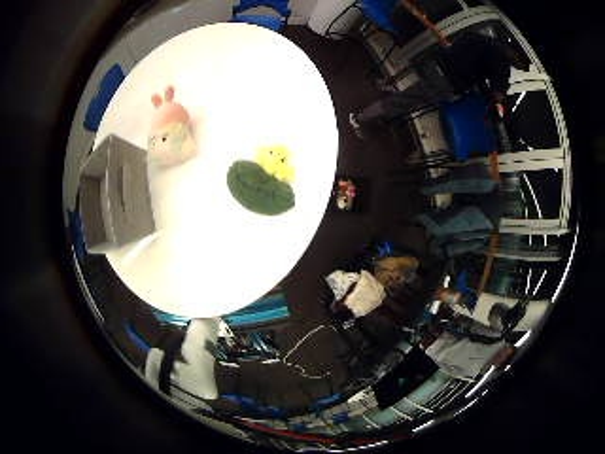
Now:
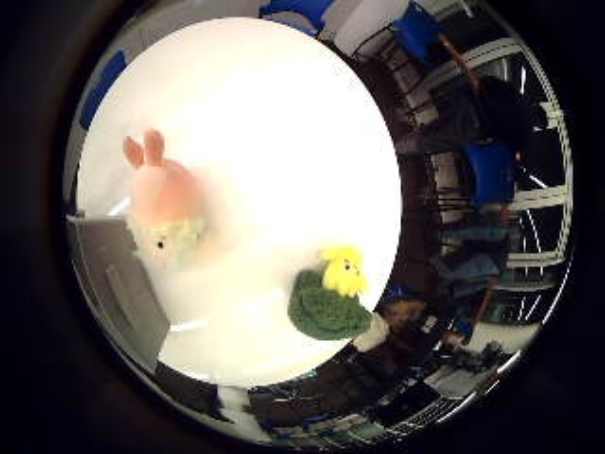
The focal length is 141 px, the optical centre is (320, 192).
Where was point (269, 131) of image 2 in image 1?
[228, 87]
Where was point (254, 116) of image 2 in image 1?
[220, 81]
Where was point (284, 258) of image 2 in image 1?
[234, 156]
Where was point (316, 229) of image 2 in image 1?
[257, 137]
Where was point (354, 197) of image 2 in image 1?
[286, 118]
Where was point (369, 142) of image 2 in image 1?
[301, 84]
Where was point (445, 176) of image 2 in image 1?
[433, 141]
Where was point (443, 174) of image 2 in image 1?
[431, 140]
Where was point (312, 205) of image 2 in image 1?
[254, 122]
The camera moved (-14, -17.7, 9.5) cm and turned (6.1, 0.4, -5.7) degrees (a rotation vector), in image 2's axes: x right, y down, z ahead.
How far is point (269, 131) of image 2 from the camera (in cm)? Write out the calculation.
Match in image 1: (228, 87)
Lens distortion: too large to triangulate
Estimated depth ≈ 21.4 cm
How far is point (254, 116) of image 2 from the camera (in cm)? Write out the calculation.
Match in image 1: (220, 81)
Lens distortion: too large to triangulate
Estimated depth ≈ 20.5 cm
